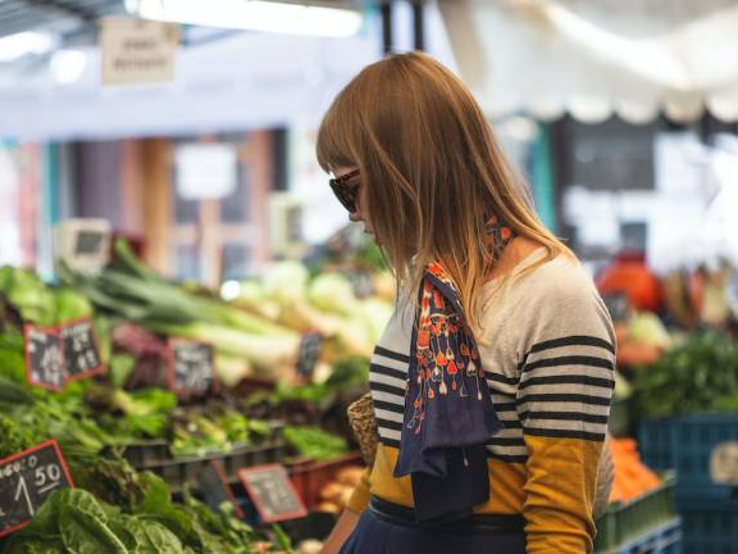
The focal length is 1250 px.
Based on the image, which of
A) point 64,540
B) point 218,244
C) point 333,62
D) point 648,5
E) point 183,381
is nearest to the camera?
point 64,540

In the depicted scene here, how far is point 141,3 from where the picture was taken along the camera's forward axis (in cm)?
455

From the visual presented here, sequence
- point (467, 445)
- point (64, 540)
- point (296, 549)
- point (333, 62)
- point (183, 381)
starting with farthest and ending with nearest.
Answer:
point (333, 62), point (183, 381), point (296, 549), point (64, 540), point (467, 445)

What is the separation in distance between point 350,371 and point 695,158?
6005 mm

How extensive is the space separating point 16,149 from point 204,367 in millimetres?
9716

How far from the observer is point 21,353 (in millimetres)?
3979

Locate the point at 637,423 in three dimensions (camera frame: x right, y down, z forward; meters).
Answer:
(1.24, 0.68, 5.80)

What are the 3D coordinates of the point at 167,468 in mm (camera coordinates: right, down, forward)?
(-578, 548, 3564)

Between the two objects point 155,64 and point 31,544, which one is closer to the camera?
point 31,544

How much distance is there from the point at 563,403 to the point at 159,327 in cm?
366

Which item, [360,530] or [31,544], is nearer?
[360,530]

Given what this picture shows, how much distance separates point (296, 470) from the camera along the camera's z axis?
3966 millimetres

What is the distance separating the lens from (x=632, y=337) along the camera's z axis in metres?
6.66

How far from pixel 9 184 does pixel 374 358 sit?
1215cm

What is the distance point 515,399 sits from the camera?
1.85 metres

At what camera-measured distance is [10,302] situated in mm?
4622

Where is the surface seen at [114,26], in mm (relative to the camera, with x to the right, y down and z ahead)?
(-969, -954, 4736)

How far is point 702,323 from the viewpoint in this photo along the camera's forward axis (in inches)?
277

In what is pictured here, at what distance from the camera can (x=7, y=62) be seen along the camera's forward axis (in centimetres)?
473

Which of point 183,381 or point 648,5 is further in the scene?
point 648,5

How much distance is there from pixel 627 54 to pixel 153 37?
2344 mm

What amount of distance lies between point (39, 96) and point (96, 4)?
23.5ft

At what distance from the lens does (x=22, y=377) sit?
3820 mm
